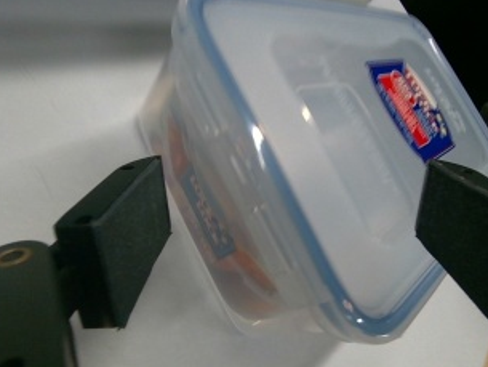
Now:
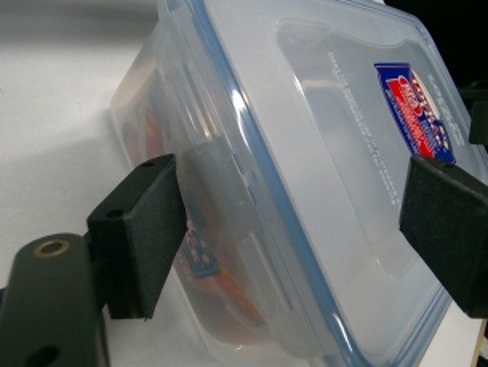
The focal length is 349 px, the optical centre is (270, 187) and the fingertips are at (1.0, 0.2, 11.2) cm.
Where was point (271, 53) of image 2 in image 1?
[266, 62]
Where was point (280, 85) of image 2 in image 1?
[277, 90]
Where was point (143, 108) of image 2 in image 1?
[165, 116]
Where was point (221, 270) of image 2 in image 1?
[237, 248]
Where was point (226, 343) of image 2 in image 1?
[247, 319]
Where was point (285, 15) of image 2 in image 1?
[279, 27]
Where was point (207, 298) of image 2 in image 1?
[228, 276]
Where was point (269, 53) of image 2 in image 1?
[265, 63]
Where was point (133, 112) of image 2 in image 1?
[157, 121]
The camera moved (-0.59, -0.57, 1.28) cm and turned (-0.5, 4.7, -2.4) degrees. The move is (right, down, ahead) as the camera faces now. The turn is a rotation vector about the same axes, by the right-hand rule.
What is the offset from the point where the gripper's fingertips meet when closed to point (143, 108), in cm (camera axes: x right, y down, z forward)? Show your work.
Same point in image 1: (165, 116)
Lens distortion: small
Without the rotation = (165, 116) rotated by (0.5, -4.7, 2.4) degrees = (136, 106)
Disparity in x = 136 − 143 = -7 px, too small to triangulate
Depth by eye ≈ 10.3 cm
Right of the camera = (x − centre x) × depth / focal length = (143 − 270) × 10.3 / 349 = -3.7 cm
Down from the camera = (y − centre y) × depth / focal length = (108 − 187) × 10.3 / 349 = -2.3 cm
From the fingertips = (right, down, depth) − fingertips = (-3.7, -2.3, 10.3) − (1.0, 0.2, 11.2) = (-4.7, -2.5, -0.9) cm
Is that point where the fingertips would close? no
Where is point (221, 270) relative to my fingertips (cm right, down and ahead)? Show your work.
Same point in image 1: (237, 248)
Lens distortion: small
Without the rotation = (237, 248) rotated by (0.5, -4.7, 2.4) degrees = (205, 243)
Disparity in y = 243 − 270 = -27 px
Pixels from centre = 243 − 187 = 56 px
Depth = (focal length × move down − pixels from centre × move ahead) / disparity = (349 × (-0.57) − 56 × 1.28) / (-27) = (-198.93 − 71.68) / (-27) = -270.61 / (-27) = 10.0 cm
Right of the camera = (x − centre x) × depth / focal length = (221 − 270) × 10.0 / 349 = -1.4 cm
Down from the camera = (y − centre y) × depth / focal length = (270 − 187) × 10.0 / 349 = 2.4 cm
From the fingertips = (right, down, depth) − fingertips = (-1.4, 2.4, 10.0) − (1.0, 0.2, 11.2) = (-2.4, 2.2, -1.2) cm
Is that point where the fingertips would close? maybe
